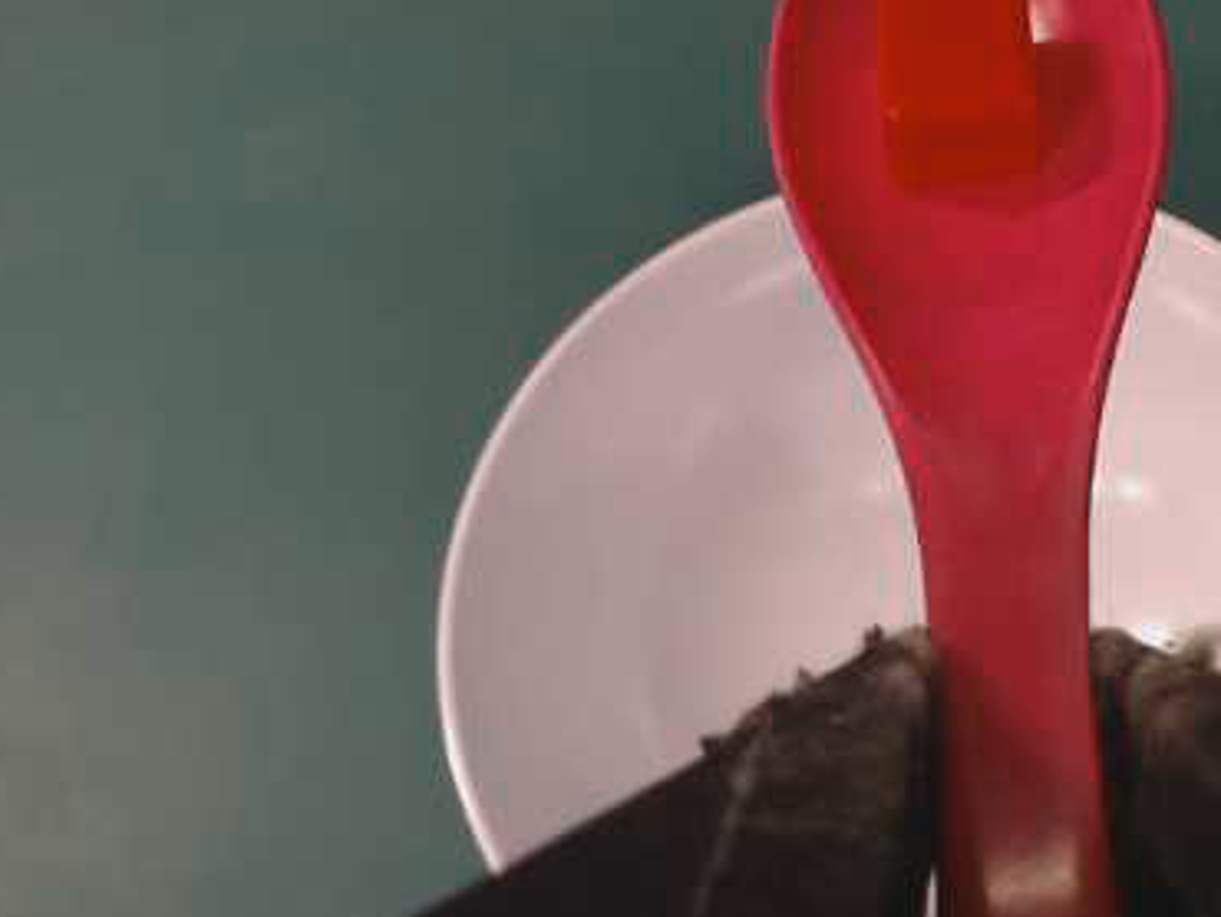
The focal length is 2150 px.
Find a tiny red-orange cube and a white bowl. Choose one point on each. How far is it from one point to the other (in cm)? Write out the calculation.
Tiny red-orange cube: pixel (961, 77), depth ≈ 16.3 cm
White bowl: pixel (618, 572), depth ≈ 35.8 cm
Offset in the image plane ≈ 6.0 cm
Depth offset = 35.8 - 16.3 = 19.5 cm
Distance = √(offset in the image plane² + depth offset²) = √(6.0² + 19.5²) = 20.4 cm
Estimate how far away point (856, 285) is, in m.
0.164
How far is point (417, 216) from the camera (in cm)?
42.7
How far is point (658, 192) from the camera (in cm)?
42.4
